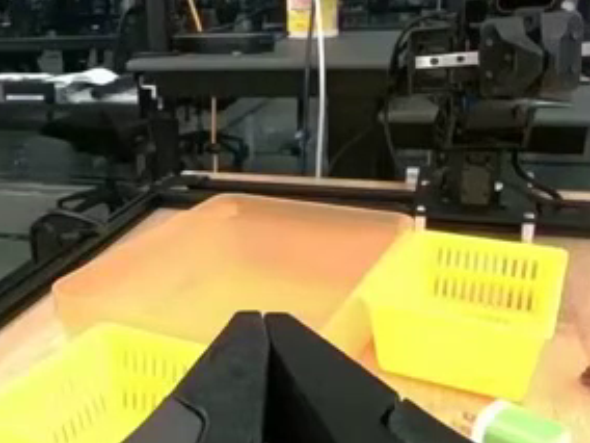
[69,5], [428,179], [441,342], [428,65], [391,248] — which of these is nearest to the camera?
[441,342]

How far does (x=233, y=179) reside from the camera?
0.886 metres

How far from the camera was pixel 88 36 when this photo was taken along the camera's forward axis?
351.4 cm

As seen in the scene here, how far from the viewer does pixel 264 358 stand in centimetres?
8.6

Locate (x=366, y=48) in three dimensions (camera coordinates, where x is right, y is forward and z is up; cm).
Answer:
(12.3, 122.5, 30.6)

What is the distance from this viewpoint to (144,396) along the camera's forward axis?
0.392 meters

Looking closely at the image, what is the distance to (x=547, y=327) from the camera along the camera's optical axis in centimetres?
42.2

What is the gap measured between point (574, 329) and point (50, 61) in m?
3.514

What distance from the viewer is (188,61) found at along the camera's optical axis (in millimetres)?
1138

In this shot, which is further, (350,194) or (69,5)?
(69,5)

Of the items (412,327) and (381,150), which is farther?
(381,150)

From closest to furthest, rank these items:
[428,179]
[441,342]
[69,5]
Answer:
[441,342]
[428,179]
[69,5]

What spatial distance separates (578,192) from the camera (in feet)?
2.653

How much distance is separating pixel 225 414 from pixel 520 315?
0.504 m

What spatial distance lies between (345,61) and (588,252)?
53.8cm

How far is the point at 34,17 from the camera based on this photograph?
11.593ft

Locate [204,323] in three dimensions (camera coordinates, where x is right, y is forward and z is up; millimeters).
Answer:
(-72, 524, -80)

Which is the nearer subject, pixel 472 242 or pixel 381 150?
pixel 472 242

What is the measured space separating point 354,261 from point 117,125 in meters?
1.712

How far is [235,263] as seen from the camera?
24.94 inches

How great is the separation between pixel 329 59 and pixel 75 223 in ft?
1.931

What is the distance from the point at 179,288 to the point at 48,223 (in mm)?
195

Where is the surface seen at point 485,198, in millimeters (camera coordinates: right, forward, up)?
(195, 738, 24)
